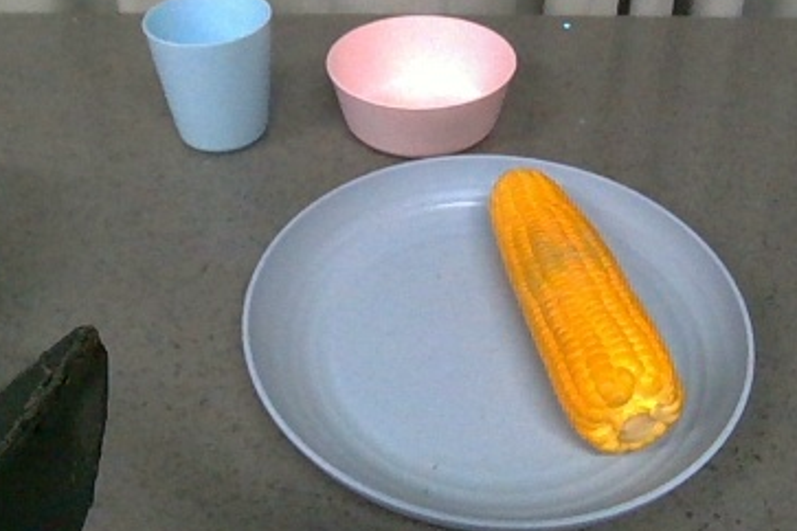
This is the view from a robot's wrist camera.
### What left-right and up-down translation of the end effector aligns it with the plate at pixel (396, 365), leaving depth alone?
Left 7mm and down 214mm

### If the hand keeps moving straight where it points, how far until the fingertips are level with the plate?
219mm

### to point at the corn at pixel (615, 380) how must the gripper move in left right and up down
Right 77mm and down 174mm

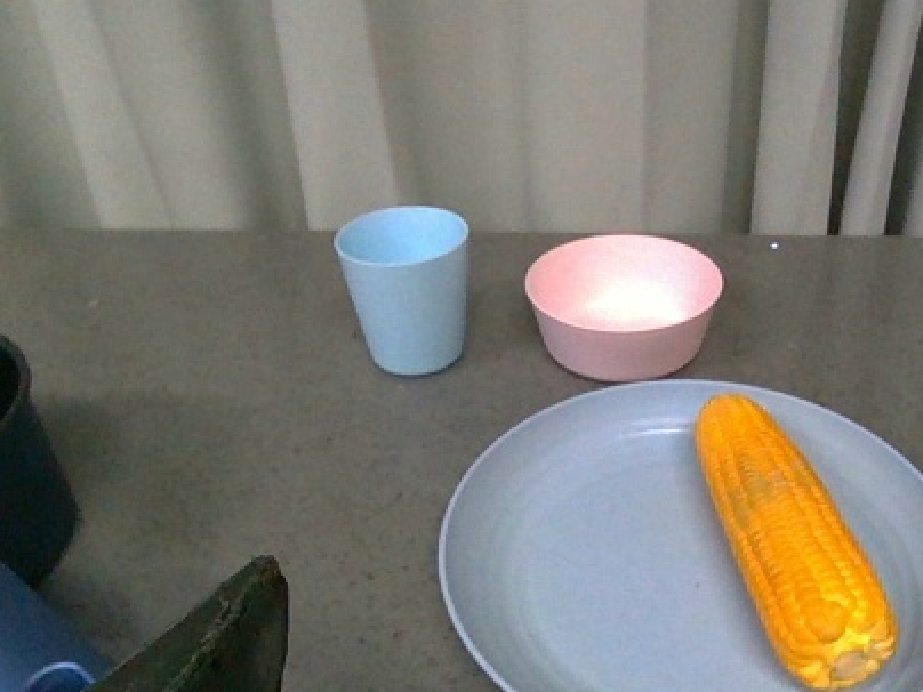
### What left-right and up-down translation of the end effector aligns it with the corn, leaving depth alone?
Right 79mm and down 173mm

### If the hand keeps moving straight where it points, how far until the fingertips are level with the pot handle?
120mm

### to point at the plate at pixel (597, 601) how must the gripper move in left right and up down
Left 3mm and down 214mm

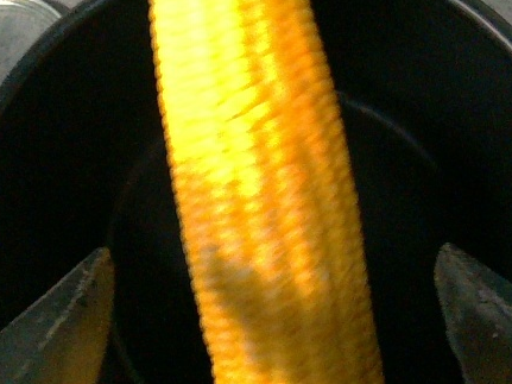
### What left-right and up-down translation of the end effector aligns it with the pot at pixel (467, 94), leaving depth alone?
Right 63mm and up 13mm

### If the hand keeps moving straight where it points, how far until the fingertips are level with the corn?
9mm

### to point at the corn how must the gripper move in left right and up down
Left 1mm and up 12mm

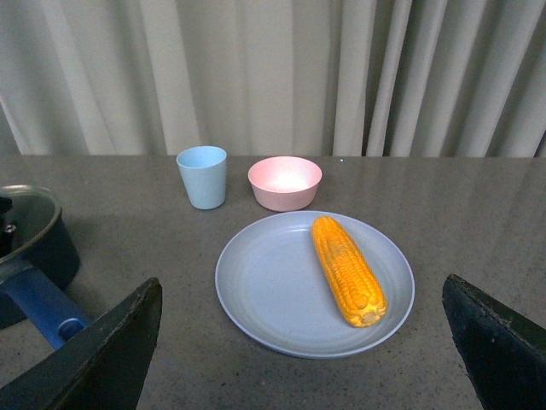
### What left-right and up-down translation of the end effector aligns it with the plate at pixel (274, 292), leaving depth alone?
Left 7mm and down 213mm

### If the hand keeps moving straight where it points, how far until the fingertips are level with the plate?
219mm

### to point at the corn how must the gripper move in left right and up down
Right 75mm and down 171mm

